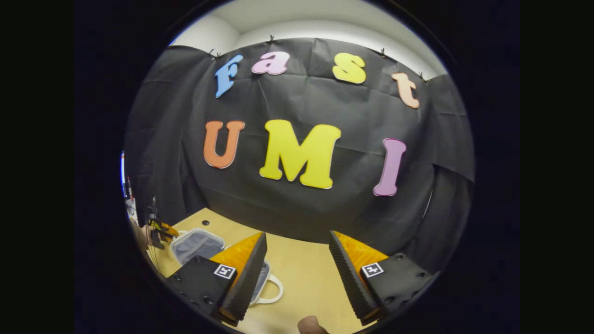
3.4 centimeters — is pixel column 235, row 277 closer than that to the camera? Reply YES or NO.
NO
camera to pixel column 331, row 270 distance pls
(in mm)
573 millimeters
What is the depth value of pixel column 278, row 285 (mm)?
455 millimeters
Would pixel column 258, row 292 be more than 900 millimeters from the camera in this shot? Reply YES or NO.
NO
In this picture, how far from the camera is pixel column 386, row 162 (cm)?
61.5 centimeters
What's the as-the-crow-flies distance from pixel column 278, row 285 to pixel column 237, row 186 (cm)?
60.8 centimeters
